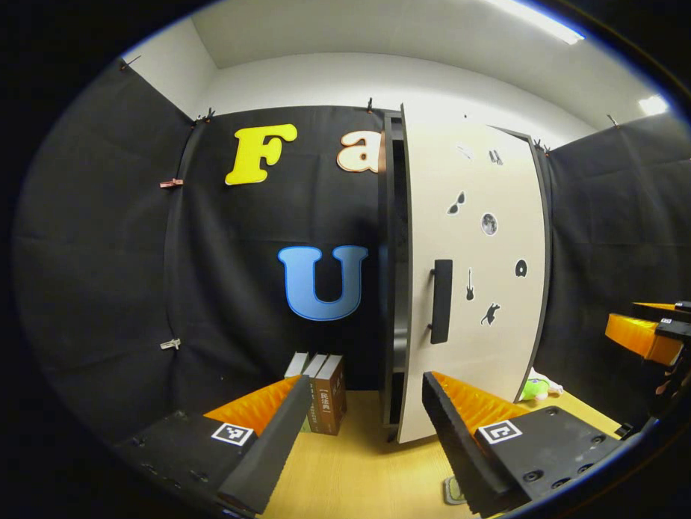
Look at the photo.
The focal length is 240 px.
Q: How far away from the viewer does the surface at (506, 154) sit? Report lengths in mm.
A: ~384 mm
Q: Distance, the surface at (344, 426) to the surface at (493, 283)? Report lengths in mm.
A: ~666 mm
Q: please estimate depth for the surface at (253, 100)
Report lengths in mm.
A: ~873 mm
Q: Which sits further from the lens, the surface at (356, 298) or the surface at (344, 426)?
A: The surface at (356, 298)
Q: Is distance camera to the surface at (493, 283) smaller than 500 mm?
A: Yes
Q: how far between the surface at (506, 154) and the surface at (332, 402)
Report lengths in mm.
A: ~818 mm
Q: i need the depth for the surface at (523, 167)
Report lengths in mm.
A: ~393 mm
